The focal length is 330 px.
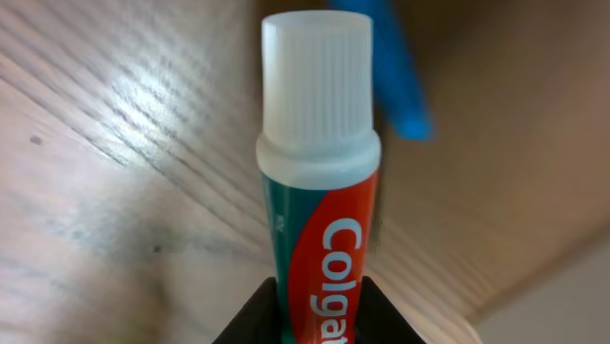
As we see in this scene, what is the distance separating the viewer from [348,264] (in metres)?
0.07

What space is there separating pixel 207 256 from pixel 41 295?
0.263ft

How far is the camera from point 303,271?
65mm

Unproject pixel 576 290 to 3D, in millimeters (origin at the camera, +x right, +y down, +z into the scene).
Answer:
(149, 65, 178)

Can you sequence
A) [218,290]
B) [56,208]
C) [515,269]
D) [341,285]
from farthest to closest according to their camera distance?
[515,269] → [218,290] → [56,208] → [341,285]

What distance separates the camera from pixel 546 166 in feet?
0.53

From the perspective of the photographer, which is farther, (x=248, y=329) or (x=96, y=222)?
(x=96, y=222)

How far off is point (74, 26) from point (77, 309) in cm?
13.5

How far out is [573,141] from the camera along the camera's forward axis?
0.15m

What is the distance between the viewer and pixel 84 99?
0.385 feet

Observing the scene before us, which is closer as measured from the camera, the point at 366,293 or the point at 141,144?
the point at 366,293

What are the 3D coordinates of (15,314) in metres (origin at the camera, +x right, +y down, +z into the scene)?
(-0.140, 0.069, 0.161)

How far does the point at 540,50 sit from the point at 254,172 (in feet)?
0.41

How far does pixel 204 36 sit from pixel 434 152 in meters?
0.10

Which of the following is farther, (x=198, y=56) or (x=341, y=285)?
(x=198, y=56)

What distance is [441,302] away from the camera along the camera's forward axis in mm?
202

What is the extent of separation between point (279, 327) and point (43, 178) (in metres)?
0.11

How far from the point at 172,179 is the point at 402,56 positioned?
4.05 inches

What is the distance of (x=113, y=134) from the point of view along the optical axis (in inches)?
4.91

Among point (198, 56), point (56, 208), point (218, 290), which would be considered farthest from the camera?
point (218, 290)

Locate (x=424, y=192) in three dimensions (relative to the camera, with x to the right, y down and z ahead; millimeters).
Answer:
(57, 10, 158)

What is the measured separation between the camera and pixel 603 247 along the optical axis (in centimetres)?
18.1

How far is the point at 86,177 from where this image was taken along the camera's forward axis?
132 mm
